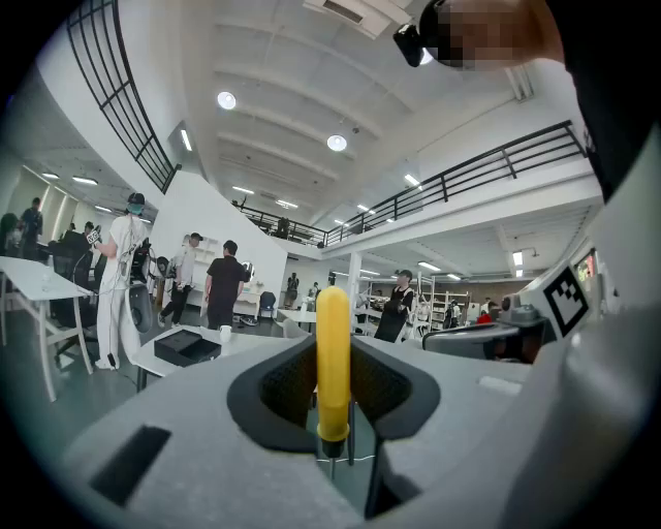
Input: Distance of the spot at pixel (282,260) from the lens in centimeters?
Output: The depth is 684 centimetres.
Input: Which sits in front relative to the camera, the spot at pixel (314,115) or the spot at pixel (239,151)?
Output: The spot at pixel (314,115) is closer to the camera.
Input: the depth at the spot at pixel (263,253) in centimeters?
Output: About 640 centimetres from the camera.
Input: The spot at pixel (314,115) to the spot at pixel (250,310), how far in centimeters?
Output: ~940 centimetres
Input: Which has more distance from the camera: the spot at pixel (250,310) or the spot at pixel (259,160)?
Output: It's the spot at pixel (259,160).
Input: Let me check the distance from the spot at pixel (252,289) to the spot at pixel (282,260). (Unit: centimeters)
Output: I get 180 centimetres.
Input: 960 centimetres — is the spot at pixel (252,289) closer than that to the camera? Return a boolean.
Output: True
